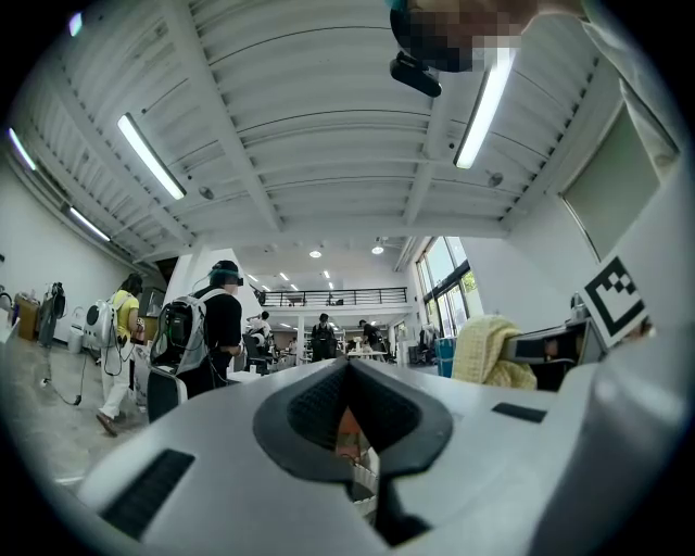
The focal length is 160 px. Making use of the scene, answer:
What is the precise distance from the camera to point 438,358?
315.6cm

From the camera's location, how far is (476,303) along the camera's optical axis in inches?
142.31

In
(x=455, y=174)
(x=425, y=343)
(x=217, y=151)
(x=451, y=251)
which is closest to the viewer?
(x=217, y=151)

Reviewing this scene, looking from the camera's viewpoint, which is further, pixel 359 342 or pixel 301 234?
pixel 359 342

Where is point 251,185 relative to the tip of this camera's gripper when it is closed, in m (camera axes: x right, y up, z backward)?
(-1.093, 1.106, -1.452)

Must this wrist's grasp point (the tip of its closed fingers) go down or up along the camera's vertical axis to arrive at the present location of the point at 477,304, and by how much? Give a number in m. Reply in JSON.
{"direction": "down", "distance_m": 0.648}

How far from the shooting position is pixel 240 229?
2.392 m

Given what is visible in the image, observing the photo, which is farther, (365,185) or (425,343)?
(425,343)

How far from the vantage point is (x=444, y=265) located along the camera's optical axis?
4.999m

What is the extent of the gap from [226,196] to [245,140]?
90.4 cm

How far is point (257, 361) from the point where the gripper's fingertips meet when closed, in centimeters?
256.9

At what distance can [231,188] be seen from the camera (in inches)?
67.84

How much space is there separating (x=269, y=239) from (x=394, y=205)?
1929 millimetres

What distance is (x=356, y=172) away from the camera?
1.696 meters

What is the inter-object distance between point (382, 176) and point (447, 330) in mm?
5234

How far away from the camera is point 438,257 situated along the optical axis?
541.4 centimetres

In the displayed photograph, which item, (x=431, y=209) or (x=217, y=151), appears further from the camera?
(x=431, y=209)

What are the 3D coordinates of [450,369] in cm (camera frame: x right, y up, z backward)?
(212.2, -190.2, -279.1)

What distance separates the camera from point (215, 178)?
60.31 inches

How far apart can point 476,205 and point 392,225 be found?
4.638ft

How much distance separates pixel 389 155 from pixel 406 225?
3.511 ft

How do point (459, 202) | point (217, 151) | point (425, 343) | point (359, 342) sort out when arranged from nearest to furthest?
point (217, 151)
point (459, 202)
point (359, 342)
point (425, 343)

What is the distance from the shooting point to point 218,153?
1.266 m

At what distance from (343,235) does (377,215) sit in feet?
1.937

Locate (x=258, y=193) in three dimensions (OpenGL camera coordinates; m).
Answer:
(-1.063, 1.016, -1.717)

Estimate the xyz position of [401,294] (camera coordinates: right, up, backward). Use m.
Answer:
(2.138, -0.678, -6.263)

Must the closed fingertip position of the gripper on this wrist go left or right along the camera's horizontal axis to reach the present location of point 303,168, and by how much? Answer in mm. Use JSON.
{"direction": "left", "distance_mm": 502}
